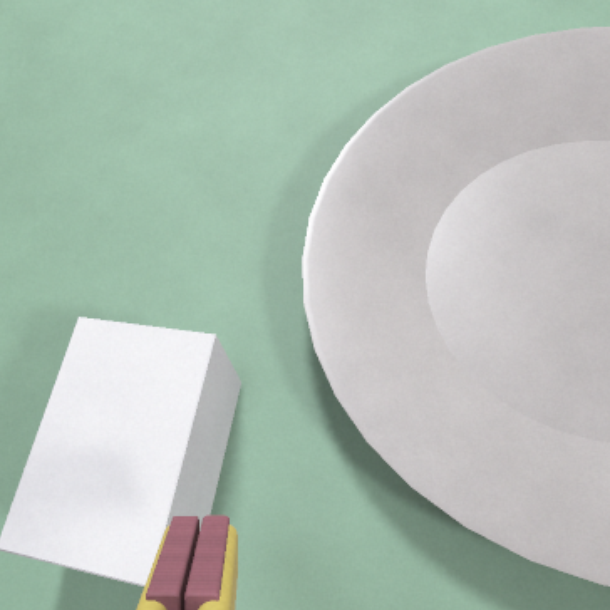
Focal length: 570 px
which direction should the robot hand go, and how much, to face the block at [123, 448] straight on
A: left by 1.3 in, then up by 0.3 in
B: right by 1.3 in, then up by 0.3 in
A

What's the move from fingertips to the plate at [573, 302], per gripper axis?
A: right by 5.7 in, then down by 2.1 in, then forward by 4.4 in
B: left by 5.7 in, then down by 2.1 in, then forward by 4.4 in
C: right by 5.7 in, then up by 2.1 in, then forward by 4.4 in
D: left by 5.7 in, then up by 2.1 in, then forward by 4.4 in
C

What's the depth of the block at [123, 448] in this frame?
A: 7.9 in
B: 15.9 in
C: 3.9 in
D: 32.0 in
A

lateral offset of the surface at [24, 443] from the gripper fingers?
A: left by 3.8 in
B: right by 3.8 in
A

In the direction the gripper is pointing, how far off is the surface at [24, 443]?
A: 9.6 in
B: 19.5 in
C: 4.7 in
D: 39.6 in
C

